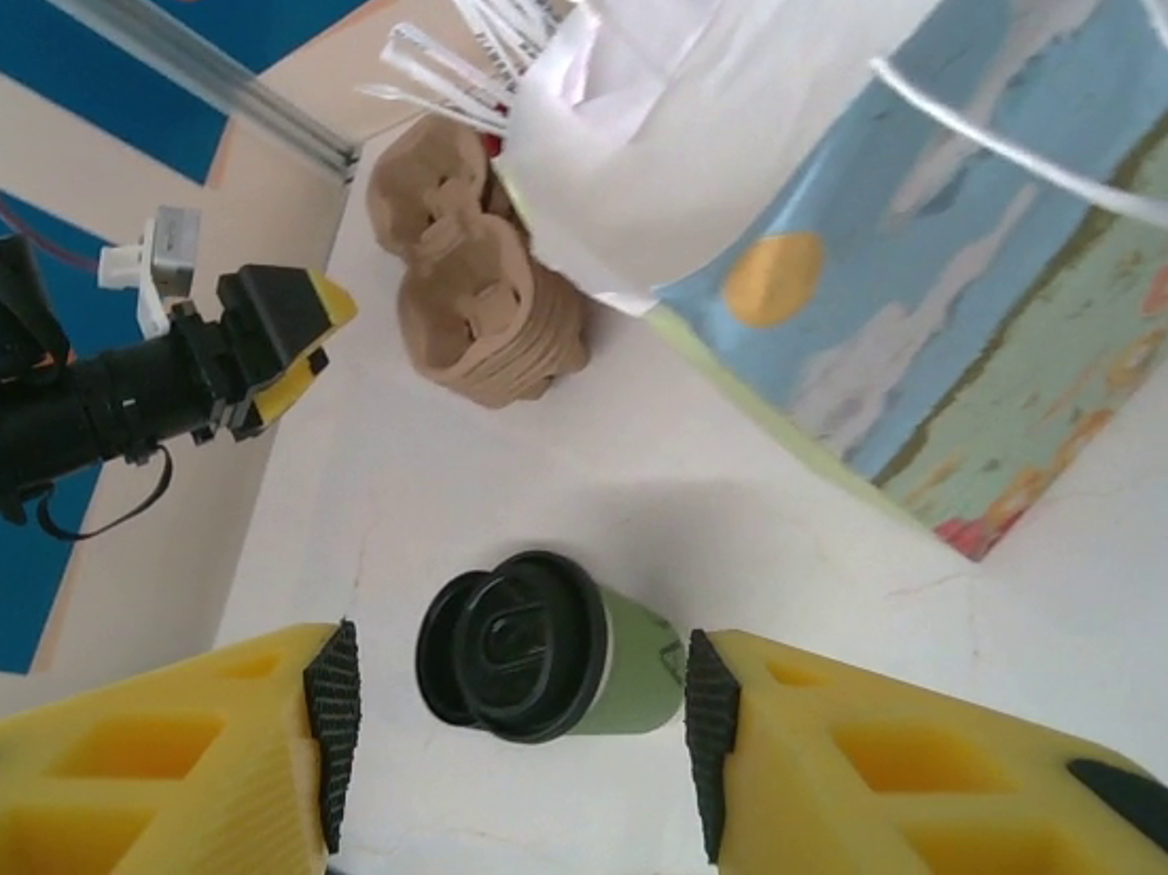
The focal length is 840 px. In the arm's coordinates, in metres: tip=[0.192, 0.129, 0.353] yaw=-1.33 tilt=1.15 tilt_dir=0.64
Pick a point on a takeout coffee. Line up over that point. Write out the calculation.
Takeout coffee: at (560, 649)
Going straight down, the gripper lands at: (1111, 805)
Offset right in the picture ≈ -0.171 m
Offset up in the picture ≈ 0.062 m
Picture right, in the arm's axes = (cos(yaw), sin(yaw)) = (cos(-1.33), sin(-1.33)) = (0.238, -0.971)
Picture up, in the arm's axes = (-sin(yaw), cos(yaw)) = (0.971, 0.238)
Move = offset right × picture right + offset up × picture up = -0.171 × (0.238, -0.971) + 0.062 × (0.971, 0.238) = (0.020, 0.181) m
New position = tip + move = (0.192, 0.129) + (0.020, 0.181) = (0.212, 0.310) m
Length of the move = √(0.020² + 0.181²) = 0.182 m
Lined up to begin with (within 0.02 m)? 0.182 ≥ 0.02, so no
